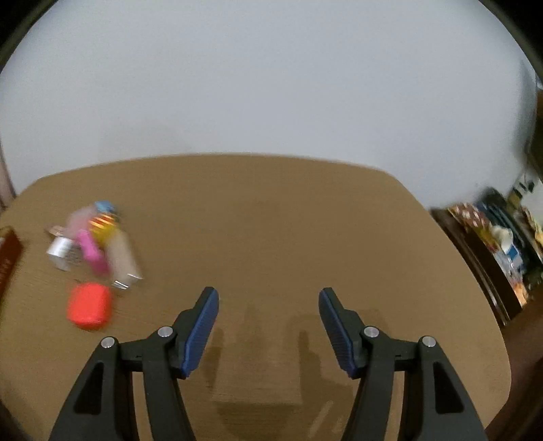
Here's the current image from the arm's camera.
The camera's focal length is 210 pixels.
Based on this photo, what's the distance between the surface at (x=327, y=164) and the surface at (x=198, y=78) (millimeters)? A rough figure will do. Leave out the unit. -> 431
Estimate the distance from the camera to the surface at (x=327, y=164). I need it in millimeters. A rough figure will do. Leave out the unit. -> 509
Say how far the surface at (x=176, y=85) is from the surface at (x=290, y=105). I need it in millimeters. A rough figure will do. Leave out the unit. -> 334
